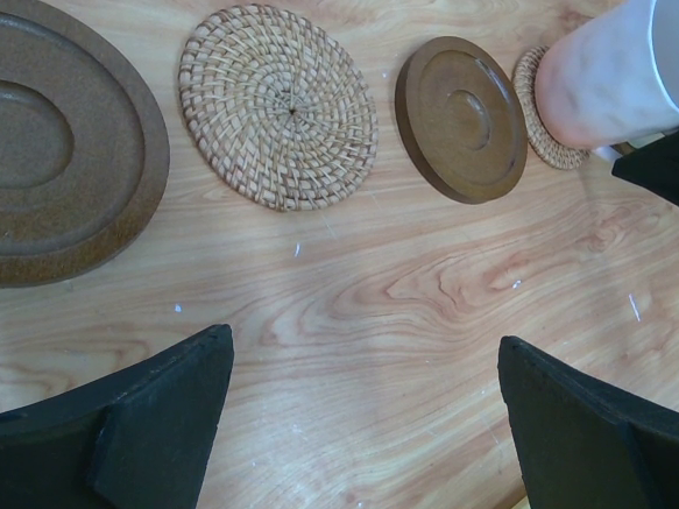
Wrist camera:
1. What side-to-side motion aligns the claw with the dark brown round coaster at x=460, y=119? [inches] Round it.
It comes to 2 inches right.
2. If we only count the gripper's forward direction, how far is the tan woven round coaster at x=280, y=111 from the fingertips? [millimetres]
Roughly 130 millimetres ahead of the tips.
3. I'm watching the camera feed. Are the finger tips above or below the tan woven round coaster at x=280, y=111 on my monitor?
In the camera image, the finger tips are below the tan woven round coaster at x=280, y=111.
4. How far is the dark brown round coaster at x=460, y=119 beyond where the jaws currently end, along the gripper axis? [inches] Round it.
Around 8 inches forward.
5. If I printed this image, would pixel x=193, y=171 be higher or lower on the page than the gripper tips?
Pixel x=193, y=171 is higher in the image.
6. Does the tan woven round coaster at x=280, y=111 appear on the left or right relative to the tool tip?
Pretty sure it's left.
